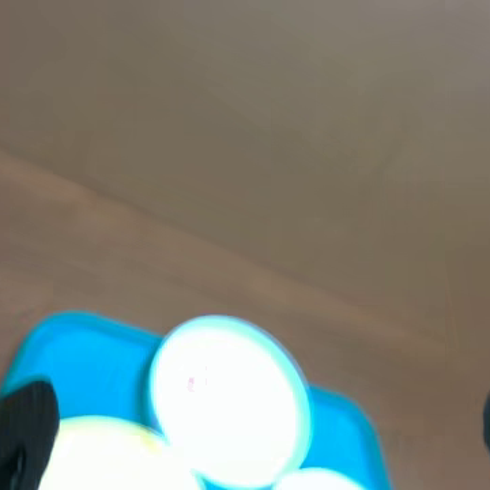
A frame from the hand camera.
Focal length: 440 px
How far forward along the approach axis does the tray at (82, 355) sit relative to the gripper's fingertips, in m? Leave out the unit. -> 0.265
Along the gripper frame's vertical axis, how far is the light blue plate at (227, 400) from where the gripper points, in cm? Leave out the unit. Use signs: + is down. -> 28.1
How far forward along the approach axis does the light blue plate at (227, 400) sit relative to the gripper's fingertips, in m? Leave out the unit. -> 0.277
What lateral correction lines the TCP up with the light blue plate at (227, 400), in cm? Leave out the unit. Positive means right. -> -4.7
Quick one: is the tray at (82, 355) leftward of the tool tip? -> Yes.
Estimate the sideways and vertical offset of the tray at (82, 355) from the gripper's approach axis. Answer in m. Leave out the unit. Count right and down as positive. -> -0.184, 0.210
